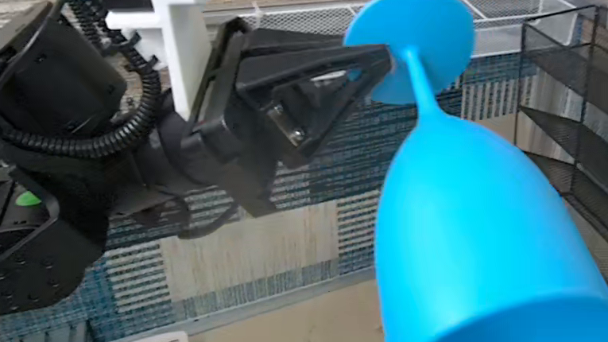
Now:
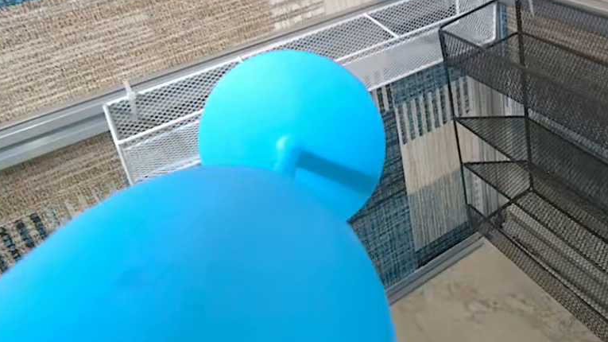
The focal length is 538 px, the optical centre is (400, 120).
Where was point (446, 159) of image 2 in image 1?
hidden
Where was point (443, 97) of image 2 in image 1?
[508, 90]
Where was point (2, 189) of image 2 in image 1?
hidden
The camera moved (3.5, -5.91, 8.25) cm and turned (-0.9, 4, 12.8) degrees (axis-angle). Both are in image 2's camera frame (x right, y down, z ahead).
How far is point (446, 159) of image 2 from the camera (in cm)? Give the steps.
In image 1: hidden, so can't triangulate
Estimated depth ~ 85.4 cm
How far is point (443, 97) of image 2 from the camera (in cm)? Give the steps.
In image 1: (508, 90)
Lens distortion: small
Corrected for the turn = (508, 90) rotated by (0.9, -4, -12.8) degrees = (460, 63)
Disparity in y = 63 - 97 = -34 px
Pixels from centre = 63 - 120 = -57 px
Depth = (focal length * move down - pixels from centre * move ahead) / disparity = (538 * (-5.91) - (-57) * 8.25) / (-34) = (-3179.58 - (-470.25)) / (-34) = -2709.33 / (-34) = 79.7 cm
